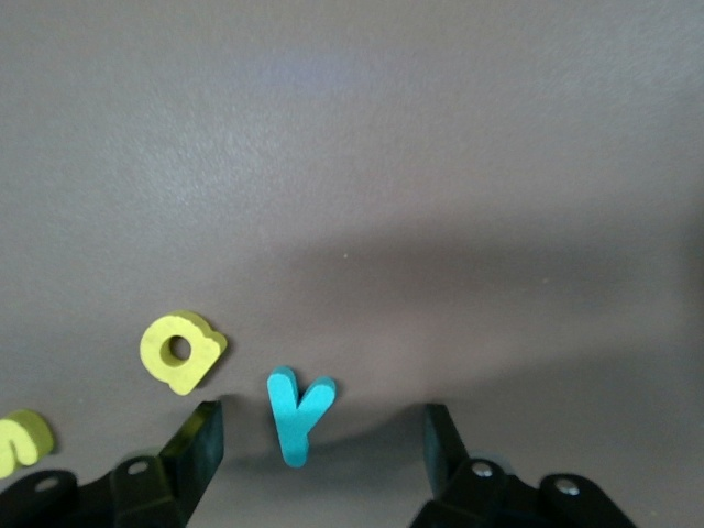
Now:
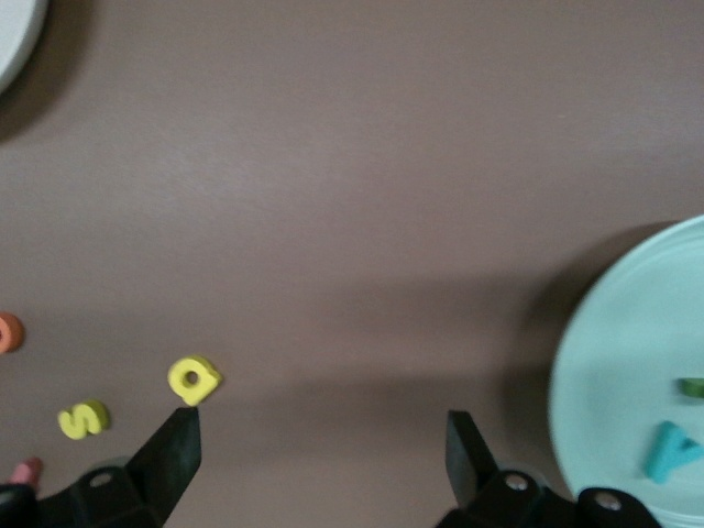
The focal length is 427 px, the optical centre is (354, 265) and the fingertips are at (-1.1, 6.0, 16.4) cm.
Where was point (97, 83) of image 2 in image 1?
out of view
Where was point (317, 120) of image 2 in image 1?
out of view
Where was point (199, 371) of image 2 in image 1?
[190, 334]
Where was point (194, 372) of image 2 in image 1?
[181, 338]
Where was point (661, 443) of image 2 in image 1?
out of view
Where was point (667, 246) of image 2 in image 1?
out of view
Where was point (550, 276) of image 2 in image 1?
out of view
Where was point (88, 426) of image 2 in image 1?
[17, 454]
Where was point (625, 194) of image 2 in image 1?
out of view
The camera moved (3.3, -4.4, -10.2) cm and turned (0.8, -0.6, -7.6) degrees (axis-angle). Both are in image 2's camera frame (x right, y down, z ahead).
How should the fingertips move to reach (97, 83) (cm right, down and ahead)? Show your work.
Match in image 1: out of view, so can't triangulate
Depth ≈ 24.2 cm
Right of the camera ≈ -14.8 cm
Down from the camera ≈ -10.5 cm
From the fingertips = (right, down, depth) − fingertips = (-14.8, -10.5, 24.2) − (-1.1, 6.0, 16.4) = (-13.7, -16.5, 7.8) cm
Between the fingers? no
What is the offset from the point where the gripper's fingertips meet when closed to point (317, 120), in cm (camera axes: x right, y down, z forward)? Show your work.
Match in image 1: out of view, so can't triangulate
Depth ≈ 23.8 cm
Right of the camera = (x − centre x) × depth ÷ focal length = (317 − 354) × 23.8 ÷ 427 = -2.1 cm
Down from the camera = (y − centre y) × depth ÷ focal length = (120 − 265) × 23.8 ÷ 427 = -8.1 cm
From the fingertips = (right, down, depth) − fingertips = (-2.1, -8.1, 23.8) − (-1.1, 6.0, 16.4) = (-1.0, -14.1, 7.4) cm
Between the fingers? no
